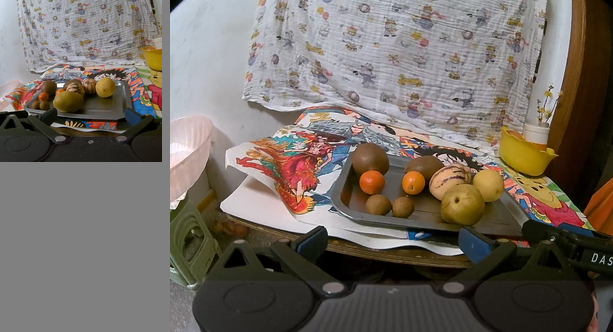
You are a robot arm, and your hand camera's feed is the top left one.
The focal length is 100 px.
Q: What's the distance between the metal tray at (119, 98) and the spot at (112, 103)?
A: They're about 1.0 in apart.
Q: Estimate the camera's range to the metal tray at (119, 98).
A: That's 10.4 in.
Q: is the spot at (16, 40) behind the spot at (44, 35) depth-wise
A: yes
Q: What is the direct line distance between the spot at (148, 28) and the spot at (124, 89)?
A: It comes to 16.8 in.
